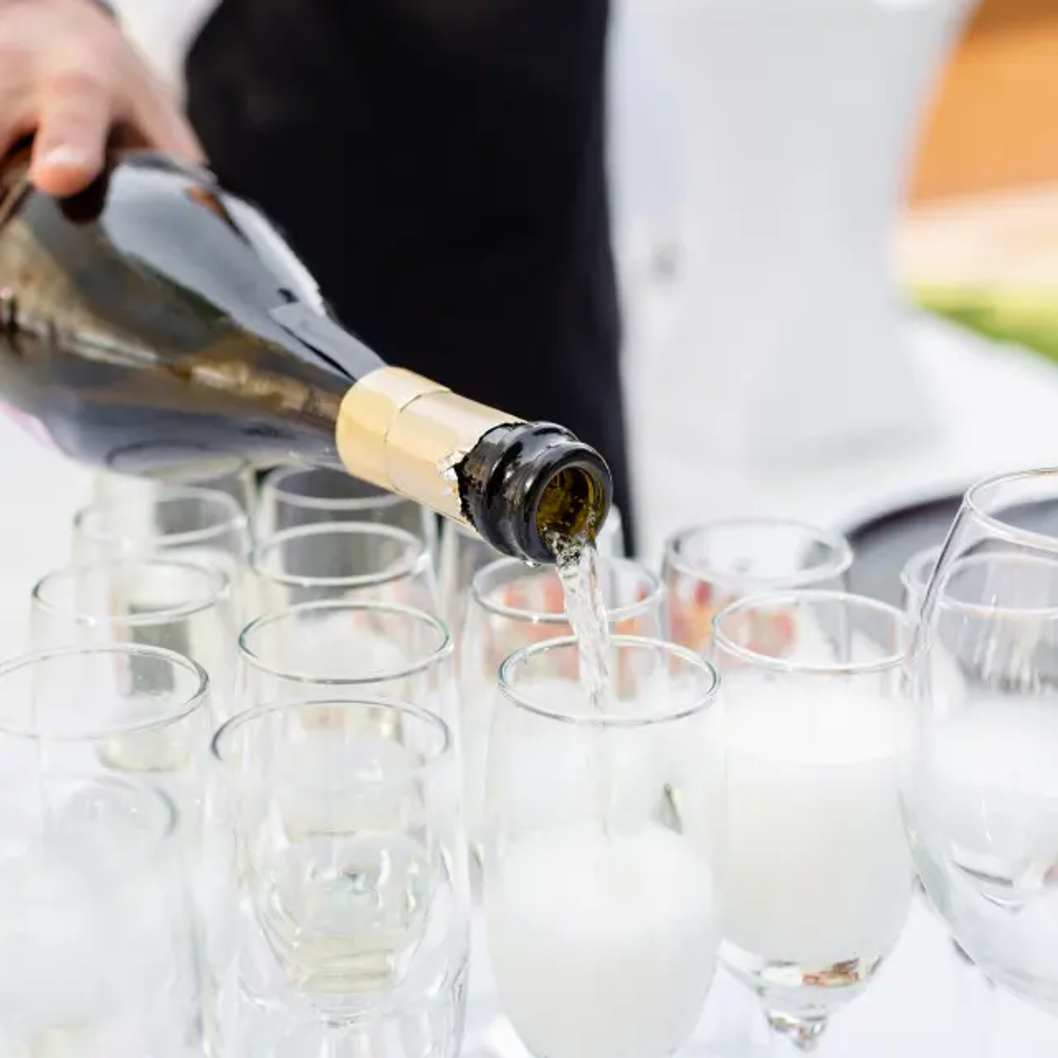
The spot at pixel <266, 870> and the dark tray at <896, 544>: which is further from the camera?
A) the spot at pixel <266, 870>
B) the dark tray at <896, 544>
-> B) the dark tray at <896, 544>
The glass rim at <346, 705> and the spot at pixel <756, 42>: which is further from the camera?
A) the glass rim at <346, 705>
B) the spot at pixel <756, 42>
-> B) the spot at pixel <756, 42>
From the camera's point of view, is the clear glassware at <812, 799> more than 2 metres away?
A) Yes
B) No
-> B) No
